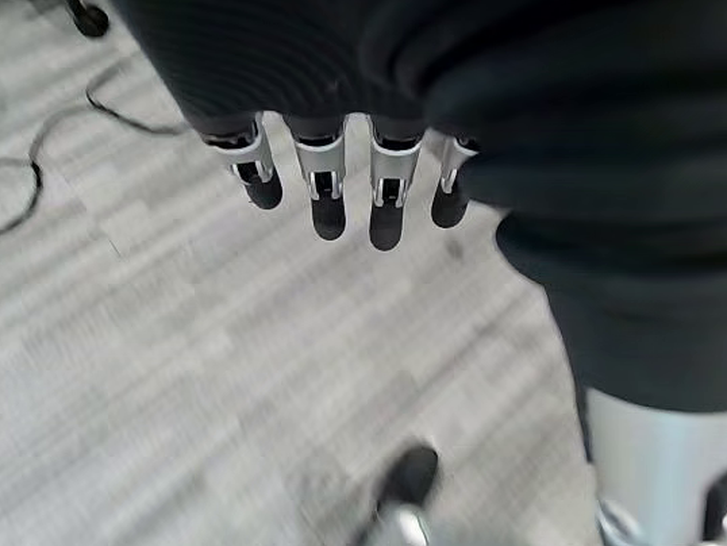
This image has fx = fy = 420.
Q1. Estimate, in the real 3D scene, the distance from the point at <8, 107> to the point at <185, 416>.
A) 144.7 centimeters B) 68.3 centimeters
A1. B

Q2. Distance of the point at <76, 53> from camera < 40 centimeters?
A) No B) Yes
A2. A

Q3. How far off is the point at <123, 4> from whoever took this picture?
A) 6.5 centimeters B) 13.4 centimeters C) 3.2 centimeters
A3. A

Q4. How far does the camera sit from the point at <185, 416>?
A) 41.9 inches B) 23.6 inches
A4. B

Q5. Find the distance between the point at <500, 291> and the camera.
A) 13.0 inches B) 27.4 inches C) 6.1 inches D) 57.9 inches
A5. B

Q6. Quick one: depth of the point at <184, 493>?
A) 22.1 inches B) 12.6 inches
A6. A

